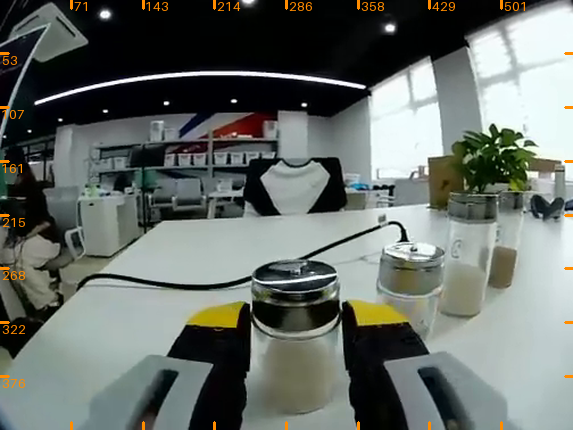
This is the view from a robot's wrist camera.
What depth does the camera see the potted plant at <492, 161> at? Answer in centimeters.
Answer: around 64 cm
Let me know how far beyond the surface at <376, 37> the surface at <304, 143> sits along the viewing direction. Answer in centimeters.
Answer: around 262 cm
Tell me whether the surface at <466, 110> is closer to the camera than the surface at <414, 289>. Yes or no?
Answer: no
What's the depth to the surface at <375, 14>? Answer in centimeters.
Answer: around 200 cm
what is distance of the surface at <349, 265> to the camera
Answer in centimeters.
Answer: around 37 cm
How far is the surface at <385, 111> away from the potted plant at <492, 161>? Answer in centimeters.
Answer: around 348 cm
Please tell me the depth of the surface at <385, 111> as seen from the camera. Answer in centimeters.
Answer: around 359 cm
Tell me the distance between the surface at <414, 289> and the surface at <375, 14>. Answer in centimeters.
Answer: around 328 cm
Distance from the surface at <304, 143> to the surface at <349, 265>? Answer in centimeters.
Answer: around 507 cm
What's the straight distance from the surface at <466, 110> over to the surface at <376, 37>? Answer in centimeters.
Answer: around 165 cm
